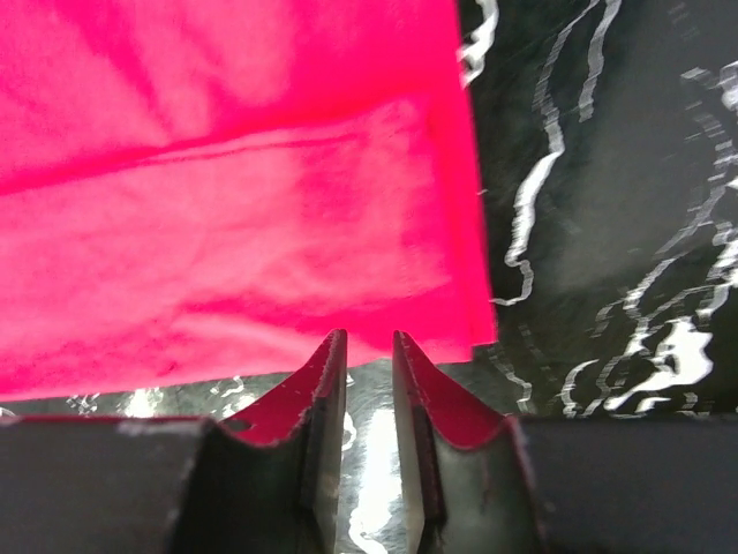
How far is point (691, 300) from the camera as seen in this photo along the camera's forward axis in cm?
19.8

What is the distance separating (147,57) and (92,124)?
37 mm

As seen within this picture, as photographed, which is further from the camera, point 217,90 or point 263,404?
point 217,90

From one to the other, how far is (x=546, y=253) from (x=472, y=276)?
3.3 centimetres

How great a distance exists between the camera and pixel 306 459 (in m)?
0.082

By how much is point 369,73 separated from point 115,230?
5.20 inches

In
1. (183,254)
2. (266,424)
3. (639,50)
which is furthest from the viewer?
(183,254)

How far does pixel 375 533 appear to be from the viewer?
28.9 centimetres

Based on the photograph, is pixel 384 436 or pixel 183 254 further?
pixel 384 436

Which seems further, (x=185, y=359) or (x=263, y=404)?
(x=185, y=359)

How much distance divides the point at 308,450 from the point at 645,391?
20.3 centimetres

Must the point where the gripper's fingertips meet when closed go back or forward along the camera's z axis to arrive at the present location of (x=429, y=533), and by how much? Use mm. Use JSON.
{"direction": "back", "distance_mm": 68}

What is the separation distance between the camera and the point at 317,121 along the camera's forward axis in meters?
0.175

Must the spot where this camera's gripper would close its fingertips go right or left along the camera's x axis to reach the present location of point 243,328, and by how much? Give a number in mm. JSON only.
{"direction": "left", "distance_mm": 58}

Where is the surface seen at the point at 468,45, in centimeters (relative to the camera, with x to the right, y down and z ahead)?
(3.4, -8.4, 16.0)

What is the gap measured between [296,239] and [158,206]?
0.062m

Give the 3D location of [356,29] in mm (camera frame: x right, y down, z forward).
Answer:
(-6, -90, 159)

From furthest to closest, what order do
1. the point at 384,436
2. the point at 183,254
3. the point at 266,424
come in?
1. the point at 384,436
2. the point at 183,254
3. the point at 266,424

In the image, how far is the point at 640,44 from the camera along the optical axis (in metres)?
0.156

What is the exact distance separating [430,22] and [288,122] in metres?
0.063

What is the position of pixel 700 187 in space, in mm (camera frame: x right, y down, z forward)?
(129, -37, 176)

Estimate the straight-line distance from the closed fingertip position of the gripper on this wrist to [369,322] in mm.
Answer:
60

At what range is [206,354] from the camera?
8.44 inches

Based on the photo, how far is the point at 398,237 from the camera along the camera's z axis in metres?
0.194

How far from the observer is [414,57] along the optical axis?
161 mm

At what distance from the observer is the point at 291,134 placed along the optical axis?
178 mm

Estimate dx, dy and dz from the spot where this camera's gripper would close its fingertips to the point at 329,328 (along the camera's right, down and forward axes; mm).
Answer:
(-18, 2, 56)
